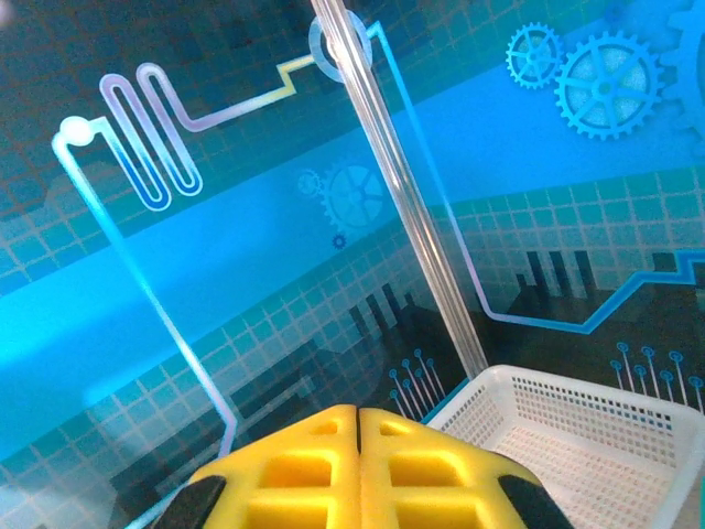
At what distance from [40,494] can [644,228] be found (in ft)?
2.915

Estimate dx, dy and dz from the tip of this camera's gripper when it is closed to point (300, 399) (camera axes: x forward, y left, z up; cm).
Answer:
(68.6, 9.9, -20.1)

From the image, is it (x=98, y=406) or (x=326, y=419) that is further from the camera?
(x=98, y=406)

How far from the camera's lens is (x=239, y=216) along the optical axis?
714 millimetres

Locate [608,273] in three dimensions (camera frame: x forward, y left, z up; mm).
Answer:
(632, -376, -7)

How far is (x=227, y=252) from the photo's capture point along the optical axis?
70.5 centimetres

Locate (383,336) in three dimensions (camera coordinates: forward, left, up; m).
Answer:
(0.870, -0.060, -0.136)

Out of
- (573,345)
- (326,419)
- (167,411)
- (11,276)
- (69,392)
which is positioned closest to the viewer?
(326,419)

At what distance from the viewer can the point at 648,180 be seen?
1.731ft

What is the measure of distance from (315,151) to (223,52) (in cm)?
21.6

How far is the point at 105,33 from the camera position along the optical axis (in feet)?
1.983

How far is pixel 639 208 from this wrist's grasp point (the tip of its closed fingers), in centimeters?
59.9

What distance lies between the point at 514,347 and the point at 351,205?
43.8 centimetres

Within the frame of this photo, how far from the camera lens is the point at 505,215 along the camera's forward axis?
728 millimetres

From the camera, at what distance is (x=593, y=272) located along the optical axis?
65.0cm

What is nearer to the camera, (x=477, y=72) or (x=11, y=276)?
(x=11, y=276)

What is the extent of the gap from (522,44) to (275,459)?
25.04 inches

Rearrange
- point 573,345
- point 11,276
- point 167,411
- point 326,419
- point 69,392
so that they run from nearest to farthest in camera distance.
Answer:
point 326,419
point 11,276
point 69,392
point 167,411
point 573,345

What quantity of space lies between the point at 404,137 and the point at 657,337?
20.85 inches

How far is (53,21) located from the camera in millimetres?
574

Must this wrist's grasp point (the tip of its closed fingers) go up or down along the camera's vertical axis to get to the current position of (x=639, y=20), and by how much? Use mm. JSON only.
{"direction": "up", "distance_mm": 301}

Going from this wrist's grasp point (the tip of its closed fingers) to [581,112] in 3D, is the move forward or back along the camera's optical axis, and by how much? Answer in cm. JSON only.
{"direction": "forward", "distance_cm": 45.7}

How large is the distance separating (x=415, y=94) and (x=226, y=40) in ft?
1.066

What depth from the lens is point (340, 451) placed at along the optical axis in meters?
0.071

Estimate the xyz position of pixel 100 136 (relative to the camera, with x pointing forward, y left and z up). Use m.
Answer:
(0.607, 0.360, 0.189)

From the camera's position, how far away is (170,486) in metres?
0.671

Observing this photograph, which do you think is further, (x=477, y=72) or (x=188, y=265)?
(x=188, y=265)
